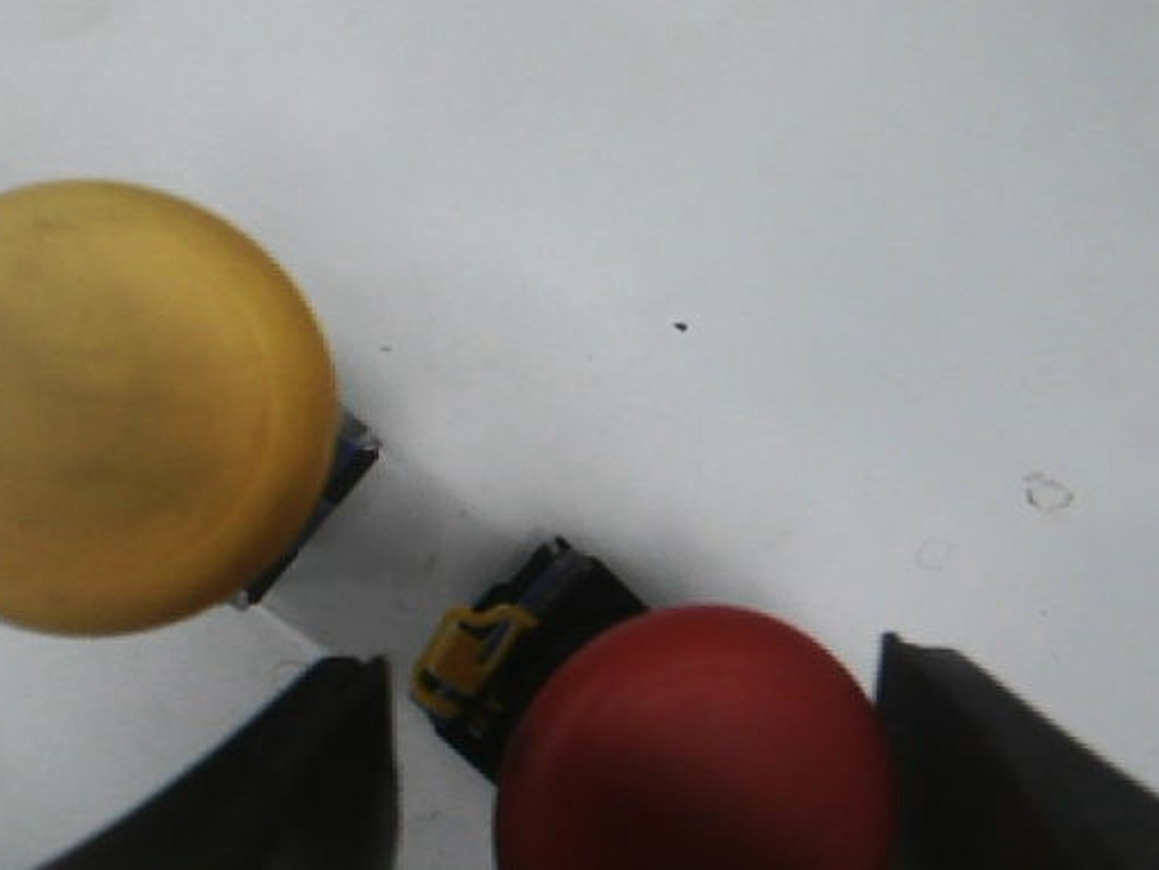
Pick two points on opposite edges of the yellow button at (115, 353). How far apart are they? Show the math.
Actual size ~ 3.7 cm
Edges: (115, 184), (115, 630)
Size in the image = 630 - 184 = 446 px
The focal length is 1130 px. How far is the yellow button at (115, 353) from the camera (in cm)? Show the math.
Depth = focal length * actual size / size in the image = 1130 * 3.7 / 446 = 9.4 cm
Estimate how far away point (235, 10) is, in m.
0.169
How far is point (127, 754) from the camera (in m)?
0.163
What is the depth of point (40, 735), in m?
0.161
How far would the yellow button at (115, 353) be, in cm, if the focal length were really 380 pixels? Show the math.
Depth = focal length * actual size / size in the image = 380 * 3.7 / 446 = 3.2 cm
